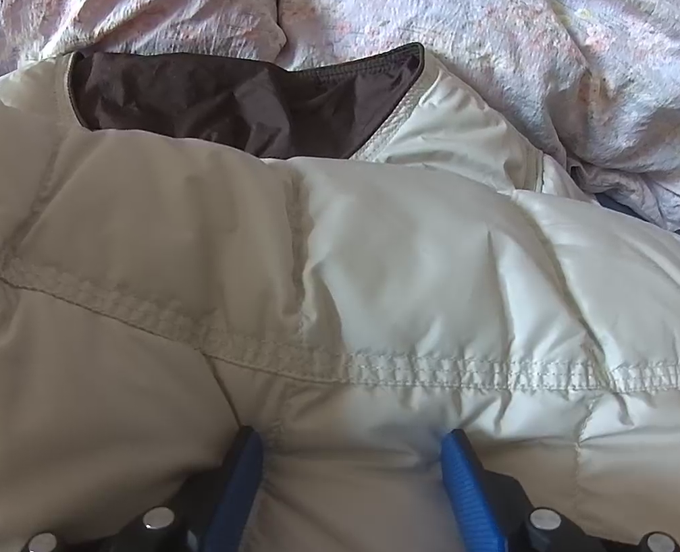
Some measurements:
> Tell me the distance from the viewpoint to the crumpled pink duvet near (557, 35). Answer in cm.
About 19.1 cm
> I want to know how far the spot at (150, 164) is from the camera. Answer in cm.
About 11.7 cm
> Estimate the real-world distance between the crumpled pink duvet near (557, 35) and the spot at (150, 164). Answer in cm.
About 22.7 cm
